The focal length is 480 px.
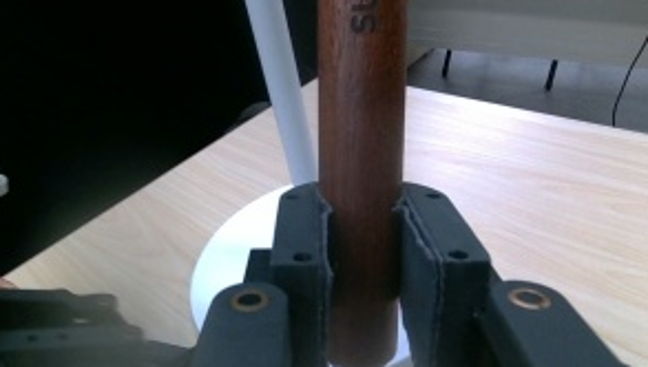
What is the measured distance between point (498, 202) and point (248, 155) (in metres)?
0.268

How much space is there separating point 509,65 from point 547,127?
1615mm

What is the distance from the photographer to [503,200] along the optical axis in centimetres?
38.9

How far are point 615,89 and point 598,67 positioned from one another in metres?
0.179

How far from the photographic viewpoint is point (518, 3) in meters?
1.453

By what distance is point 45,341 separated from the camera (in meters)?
0.163

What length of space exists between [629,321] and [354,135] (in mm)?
276

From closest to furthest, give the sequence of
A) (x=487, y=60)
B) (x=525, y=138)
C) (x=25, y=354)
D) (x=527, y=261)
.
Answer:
1. (x=25, y=354)
2. (x=527, y=261)
3. (x=525, y=138)
4. (x=487, y=60)

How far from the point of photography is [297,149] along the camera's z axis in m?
0.293

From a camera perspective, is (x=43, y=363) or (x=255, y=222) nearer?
(x=43, y=363)

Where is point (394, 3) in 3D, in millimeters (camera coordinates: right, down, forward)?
(12, -31, 85)

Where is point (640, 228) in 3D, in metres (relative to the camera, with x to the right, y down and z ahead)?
(0.222, 0.032, 0.338)

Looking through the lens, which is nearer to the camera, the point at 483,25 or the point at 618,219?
the point at 618,219

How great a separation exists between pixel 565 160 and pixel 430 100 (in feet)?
0.563

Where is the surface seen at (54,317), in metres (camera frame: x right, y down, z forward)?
(-0.101, 0.050, 0.177)

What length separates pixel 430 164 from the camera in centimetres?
44.7

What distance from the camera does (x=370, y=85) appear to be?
0.086 m

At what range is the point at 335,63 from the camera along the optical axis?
87 mm

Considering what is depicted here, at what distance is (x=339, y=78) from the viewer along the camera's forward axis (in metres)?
0.087

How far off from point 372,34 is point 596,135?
16.58 inches

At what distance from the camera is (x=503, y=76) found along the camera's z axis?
1.874 meters

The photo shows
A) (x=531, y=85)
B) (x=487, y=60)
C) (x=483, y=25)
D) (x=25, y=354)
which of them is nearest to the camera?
(x=25, y=354)

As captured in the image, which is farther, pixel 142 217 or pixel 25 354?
pixel 142 217
